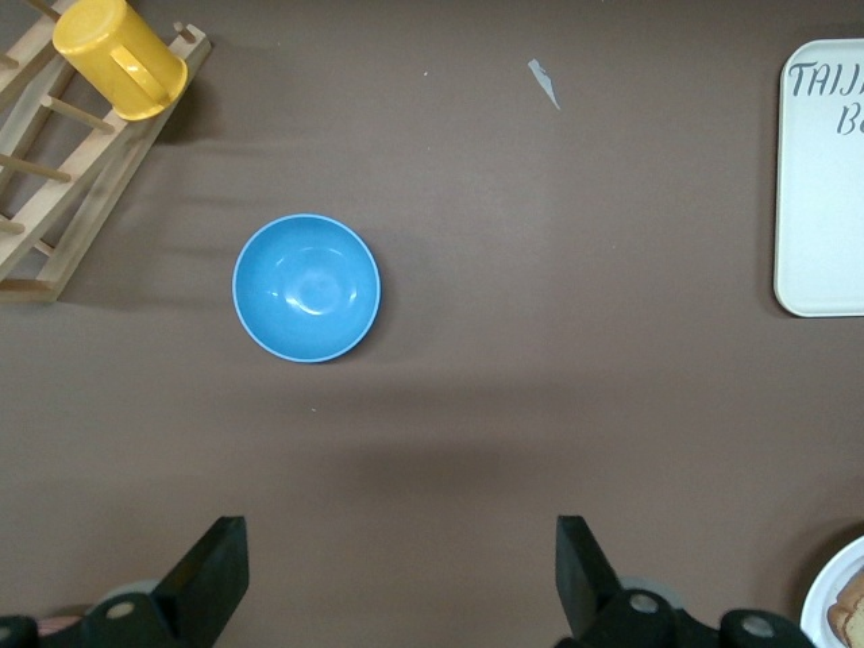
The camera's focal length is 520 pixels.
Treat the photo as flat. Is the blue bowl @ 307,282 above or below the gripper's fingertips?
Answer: The blue bowl @ 307,282 appears above the gripper's fingertips in the photo.
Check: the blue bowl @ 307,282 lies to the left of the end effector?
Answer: yes
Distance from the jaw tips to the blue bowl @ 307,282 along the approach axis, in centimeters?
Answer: Still 35.9 centimeters.
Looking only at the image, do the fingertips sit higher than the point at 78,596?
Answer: Yes.
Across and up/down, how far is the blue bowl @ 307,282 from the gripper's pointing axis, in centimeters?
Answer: Move 11.8 centimeters to the left and 7.8 centimeters up.
